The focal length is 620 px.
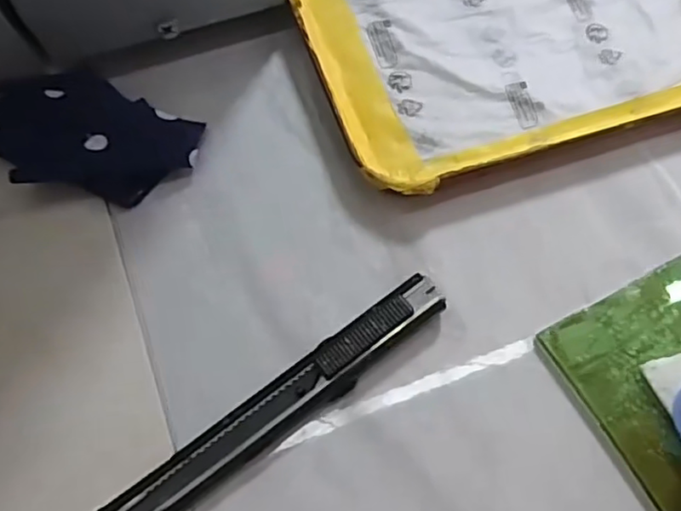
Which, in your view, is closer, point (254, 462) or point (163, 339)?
point (254, 462)

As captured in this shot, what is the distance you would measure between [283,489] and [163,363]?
0.058 meters

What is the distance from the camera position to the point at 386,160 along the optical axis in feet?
0.757

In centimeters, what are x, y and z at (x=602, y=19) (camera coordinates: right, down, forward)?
(10.9, -9.7, 25.0)

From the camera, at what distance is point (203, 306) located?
217 mm

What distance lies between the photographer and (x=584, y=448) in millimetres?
188

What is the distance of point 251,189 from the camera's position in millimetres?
233

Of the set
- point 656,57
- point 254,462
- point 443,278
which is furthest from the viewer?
point 656,57

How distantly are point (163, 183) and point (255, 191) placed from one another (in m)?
0.033

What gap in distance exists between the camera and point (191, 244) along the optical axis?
0.745ft

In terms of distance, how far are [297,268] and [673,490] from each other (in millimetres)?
143

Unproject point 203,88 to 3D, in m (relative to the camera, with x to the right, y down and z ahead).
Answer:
(-0.051, -0.063, 0.249)

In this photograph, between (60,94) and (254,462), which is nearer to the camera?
(254,462)

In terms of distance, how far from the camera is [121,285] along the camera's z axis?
0.733 ft

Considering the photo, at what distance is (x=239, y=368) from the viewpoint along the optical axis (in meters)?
0.209

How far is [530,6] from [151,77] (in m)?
0.154

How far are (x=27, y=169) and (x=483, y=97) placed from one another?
0.544ft

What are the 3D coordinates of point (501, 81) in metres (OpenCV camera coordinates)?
(0.065, -0.068, 0.242)

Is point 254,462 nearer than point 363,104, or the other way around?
point 254,462

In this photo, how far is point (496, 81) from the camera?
9.55 inches

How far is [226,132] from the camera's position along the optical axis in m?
0.242

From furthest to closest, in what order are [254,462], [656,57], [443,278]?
[656,57]
[443,278]
[254,462]

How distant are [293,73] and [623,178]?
13.3 centimetres
